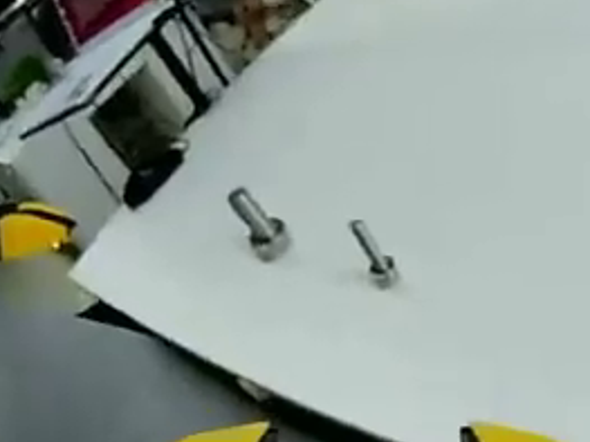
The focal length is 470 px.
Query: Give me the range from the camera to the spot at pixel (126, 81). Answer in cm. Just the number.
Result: 232.8
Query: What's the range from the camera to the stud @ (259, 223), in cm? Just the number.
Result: 40.9
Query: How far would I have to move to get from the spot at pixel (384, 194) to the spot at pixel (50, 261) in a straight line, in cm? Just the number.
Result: 302.5
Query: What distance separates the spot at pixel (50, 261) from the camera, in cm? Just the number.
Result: 287.3
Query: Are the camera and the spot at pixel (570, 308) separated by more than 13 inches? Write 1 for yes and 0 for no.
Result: 0
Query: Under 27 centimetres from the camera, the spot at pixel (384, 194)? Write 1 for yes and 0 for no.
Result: 0
